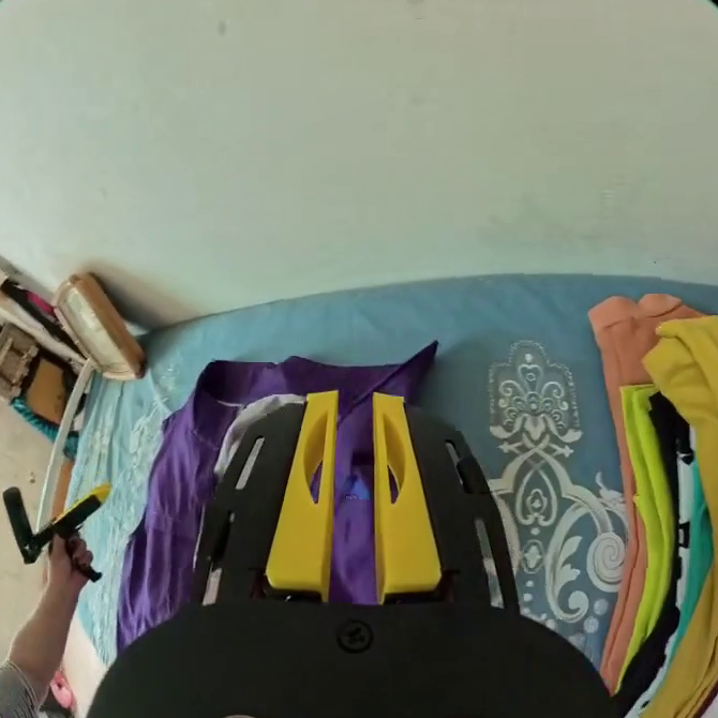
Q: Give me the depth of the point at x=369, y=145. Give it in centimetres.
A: Approx. 26.9 centimetres
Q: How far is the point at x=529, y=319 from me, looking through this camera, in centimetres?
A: Approx. 31.9 centimetres
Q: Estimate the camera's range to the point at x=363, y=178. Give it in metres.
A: Approx. 0.307 metres
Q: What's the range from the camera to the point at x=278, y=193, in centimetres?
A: Approx. 34.2 centimetres
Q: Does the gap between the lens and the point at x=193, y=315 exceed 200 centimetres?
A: No
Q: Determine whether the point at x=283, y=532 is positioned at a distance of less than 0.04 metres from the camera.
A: No
